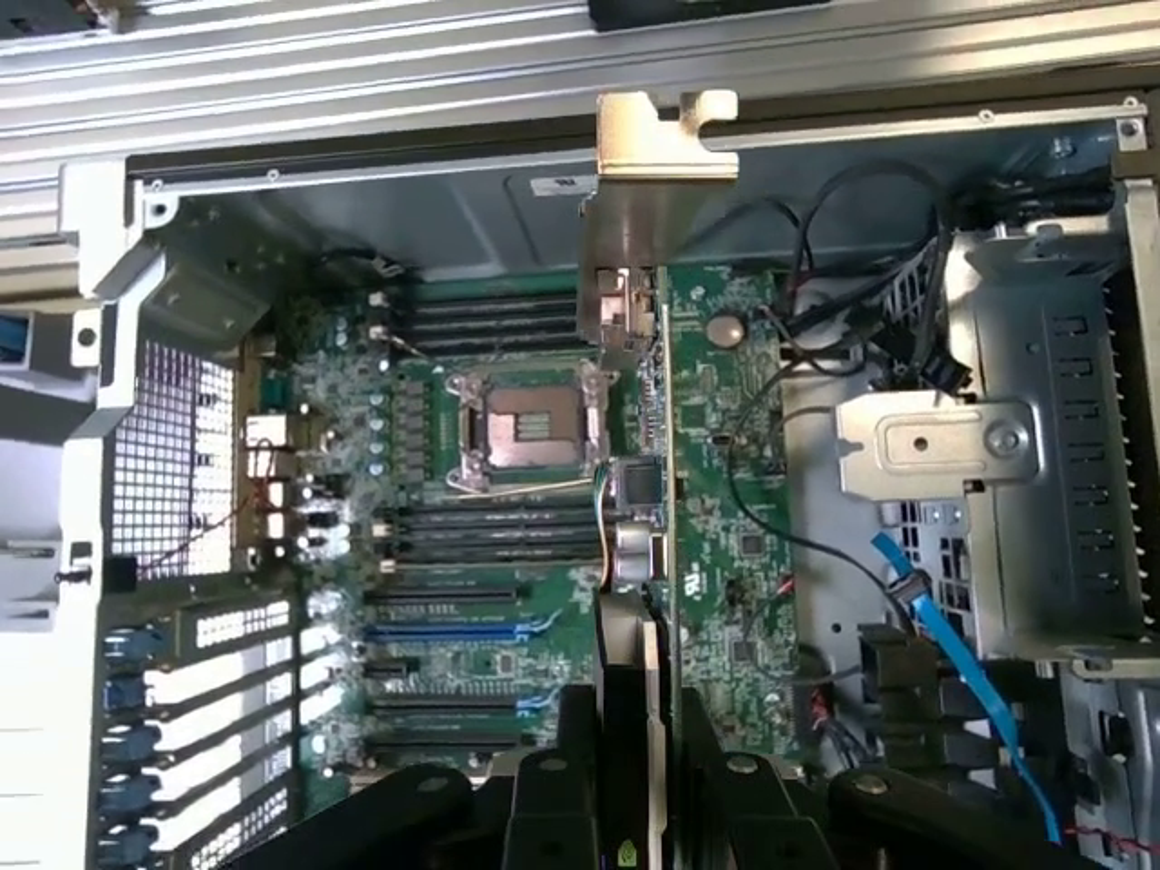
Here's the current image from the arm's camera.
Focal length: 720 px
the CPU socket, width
About 8.5cm
